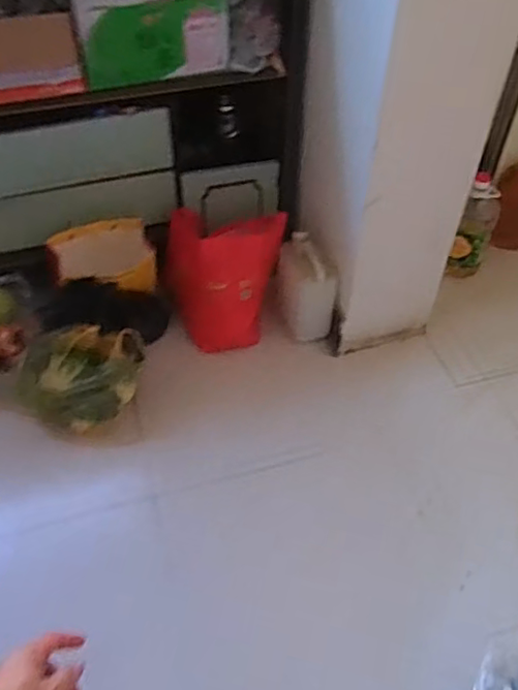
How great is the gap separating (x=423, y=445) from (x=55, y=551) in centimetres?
88.2

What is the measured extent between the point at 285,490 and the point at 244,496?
98mm

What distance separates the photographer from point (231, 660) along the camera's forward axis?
1310 mm

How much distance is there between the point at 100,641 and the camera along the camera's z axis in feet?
4.263

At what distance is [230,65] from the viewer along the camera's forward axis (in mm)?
1460

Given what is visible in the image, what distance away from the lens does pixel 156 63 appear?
1.393 meters

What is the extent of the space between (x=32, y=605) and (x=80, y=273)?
0.769 metres

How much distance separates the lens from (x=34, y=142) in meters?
1.433

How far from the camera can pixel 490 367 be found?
5.579ft

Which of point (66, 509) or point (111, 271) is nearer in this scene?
point (66, 509)

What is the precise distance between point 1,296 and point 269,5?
992mm

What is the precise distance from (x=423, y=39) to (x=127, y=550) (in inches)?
46.48

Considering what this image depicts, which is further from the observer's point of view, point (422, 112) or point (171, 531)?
point (171, 531)

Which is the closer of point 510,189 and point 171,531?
point 171,531

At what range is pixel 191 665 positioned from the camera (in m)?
1.302

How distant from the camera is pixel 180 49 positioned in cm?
139.0

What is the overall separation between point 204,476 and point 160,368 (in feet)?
0.988

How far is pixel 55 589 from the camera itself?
4.367 feet

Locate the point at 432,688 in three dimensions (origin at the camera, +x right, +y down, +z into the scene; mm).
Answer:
(339, 671, 1242)

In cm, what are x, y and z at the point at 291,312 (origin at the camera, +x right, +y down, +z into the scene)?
(8.5, -8.7, 168.1)

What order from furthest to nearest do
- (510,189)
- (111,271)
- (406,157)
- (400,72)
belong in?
1. (510,189)
2. (111,271)
3. (406,157)
4. (400,72)

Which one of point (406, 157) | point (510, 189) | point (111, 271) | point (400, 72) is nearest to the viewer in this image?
point (400, 72)

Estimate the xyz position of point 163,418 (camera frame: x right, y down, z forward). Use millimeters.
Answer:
(-234, 182, 1552)
